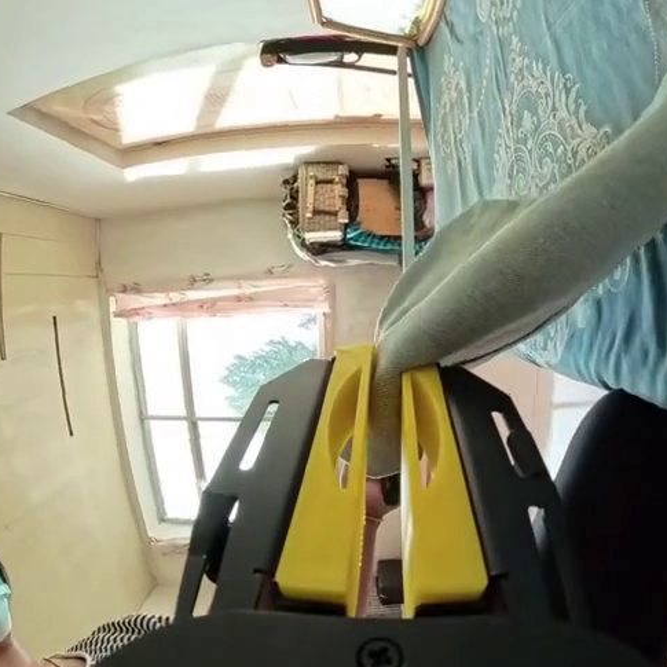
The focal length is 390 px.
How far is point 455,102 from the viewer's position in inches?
31.83

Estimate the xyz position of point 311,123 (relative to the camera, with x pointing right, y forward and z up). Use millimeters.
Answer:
(-152, 2084, 1219)

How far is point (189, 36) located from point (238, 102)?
2.271ft

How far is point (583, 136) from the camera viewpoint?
1.090 ft

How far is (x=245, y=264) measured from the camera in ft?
10.968

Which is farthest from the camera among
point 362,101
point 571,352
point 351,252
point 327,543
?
point 351,252

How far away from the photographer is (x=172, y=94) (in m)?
1.592

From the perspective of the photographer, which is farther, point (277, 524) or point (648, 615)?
point (648, 615)

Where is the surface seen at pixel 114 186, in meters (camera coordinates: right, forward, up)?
(-1.696, 2.643, 1.134)

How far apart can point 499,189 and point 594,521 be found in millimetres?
540

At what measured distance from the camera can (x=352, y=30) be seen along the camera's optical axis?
0.994 metres

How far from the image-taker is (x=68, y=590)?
2.561 metres

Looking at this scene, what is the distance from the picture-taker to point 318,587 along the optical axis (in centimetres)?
5.8

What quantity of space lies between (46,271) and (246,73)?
2.531 metres

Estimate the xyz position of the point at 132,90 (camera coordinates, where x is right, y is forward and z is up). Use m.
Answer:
(-0.954, 1.487, 1.124)

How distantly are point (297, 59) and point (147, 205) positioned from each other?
8.320 ft

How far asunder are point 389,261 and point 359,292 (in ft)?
2.037

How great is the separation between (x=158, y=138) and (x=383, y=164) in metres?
1.447

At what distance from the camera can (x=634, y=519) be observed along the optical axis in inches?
9.61

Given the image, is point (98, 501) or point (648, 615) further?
point (98, 501)

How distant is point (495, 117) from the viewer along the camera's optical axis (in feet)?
1.908

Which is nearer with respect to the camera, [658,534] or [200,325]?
[658,534]

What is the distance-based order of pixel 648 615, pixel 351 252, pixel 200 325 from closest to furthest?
pixel 648 615, pixel 351 252, pixel 200 325
